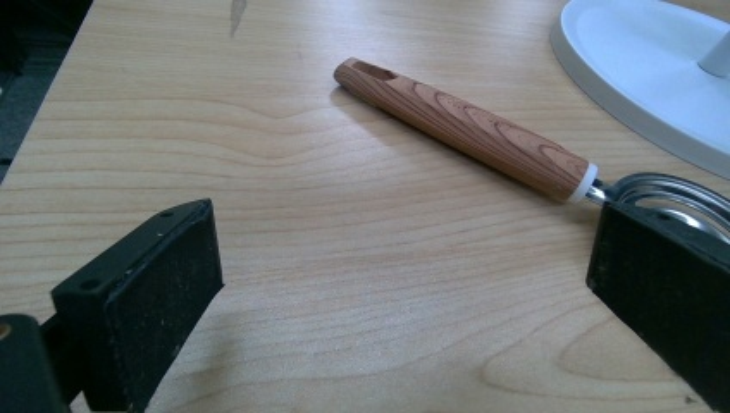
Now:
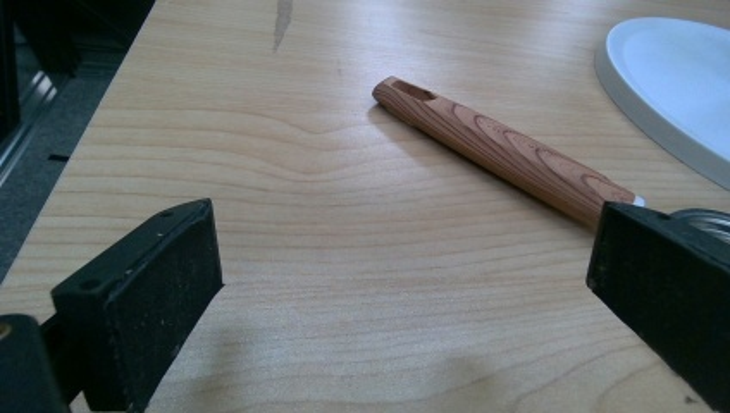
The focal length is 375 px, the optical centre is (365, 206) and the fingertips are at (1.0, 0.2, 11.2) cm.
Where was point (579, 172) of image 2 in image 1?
[536, 143]
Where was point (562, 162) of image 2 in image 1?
[520, 134]
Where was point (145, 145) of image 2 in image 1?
[99, 137]
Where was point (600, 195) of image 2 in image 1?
[556, 164]
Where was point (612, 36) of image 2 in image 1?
[565, 13]
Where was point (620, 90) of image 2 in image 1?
[576, 65]
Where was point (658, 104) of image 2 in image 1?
[611, 78]
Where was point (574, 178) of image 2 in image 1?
[531, 148]
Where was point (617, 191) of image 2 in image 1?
[572, 160]
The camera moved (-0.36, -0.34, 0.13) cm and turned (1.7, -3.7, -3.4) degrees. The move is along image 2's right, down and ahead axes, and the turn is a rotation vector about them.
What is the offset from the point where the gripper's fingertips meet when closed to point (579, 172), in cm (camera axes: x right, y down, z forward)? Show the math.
Match in image 1: (536, 143)
Lens distortion: small, but the shift is too small to rely on once the turn is undone
Estimated depth: about 14.5 cm
Right of the camera = (x - centre x) * depth / focal length = (579 - 365) * 14.5 / 375 = 8.3 cm
Down from the camera = (y - centre y) * depth / focal length = (172 - 206) * 14.5 / 375 = -1.3 cm
From the fingertips = (right, down, depth) - fingertips = (8.3, -1.3, 14.5) - (1.0, 0.2, 11.2) = (7.3, -1.5, 3.3) cm
Would closing now pinch that exact spot? no
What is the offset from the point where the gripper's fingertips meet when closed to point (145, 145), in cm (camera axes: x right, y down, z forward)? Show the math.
Match in image 1: (99, 137)
Lens distortion: small
Without the rotation = (99, 137) rotated by (-1.7, 3.7, 3.4) degrees = (139, 137)
Shift in y = 137 - 145 = -8 px, too small to triangulate
Estimated depth: about 14.7 cm
Right of the camera = (x - centre x) * depth / focal length = (145 - 365) * 14.7 / 375 = -8.6 cm
Down from the camera = (y - centre y) * depth / focal length = (145 - 206) * 14.7 / 375 = -2.4 cm
From the fingertips = (right, down, depth) - fingertips = (-8.6, -2.4, 14.7) - (1.0, 0.2, 11.2) = (-9.6, -2.6, 3.5) cm
Would closing now pinch that exact spot? no
